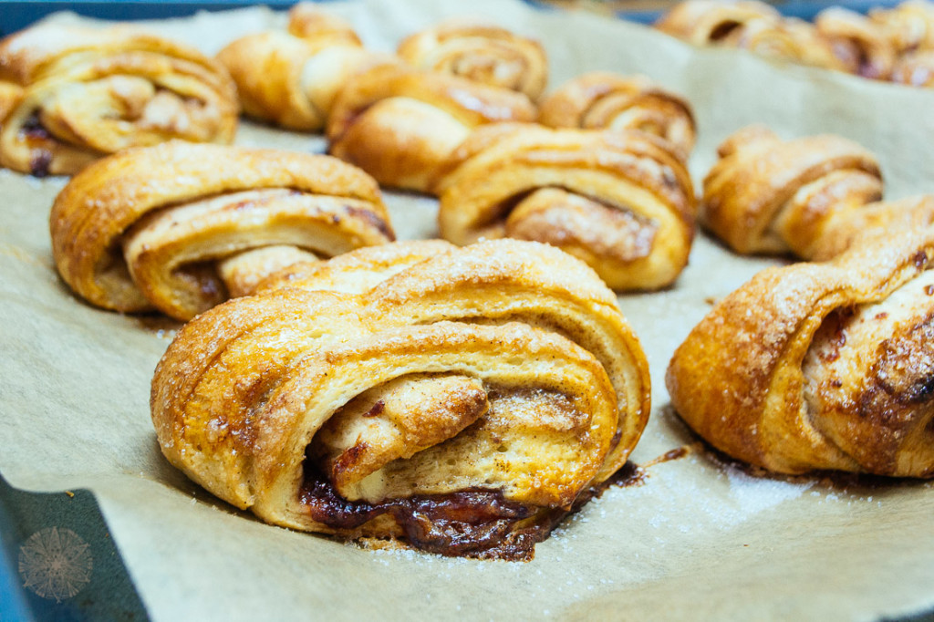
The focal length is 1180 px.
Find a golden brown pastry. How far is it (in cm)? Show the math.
Pixel: (409, 397)
Opposite edges: (155, 412), (648, 382)
Span in the image = √((648 - 155)² + (412 - 382)²) = 494 px
Actual span ≈ 9.5 cm
Distance from the camera = focal length · actual span / span in the image = 1180 · 9.5 / 494 = 22.7 cm
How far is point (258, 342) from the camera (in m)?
0.221
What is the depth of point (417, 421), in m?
0.219
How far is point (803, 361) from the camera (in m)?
0.255
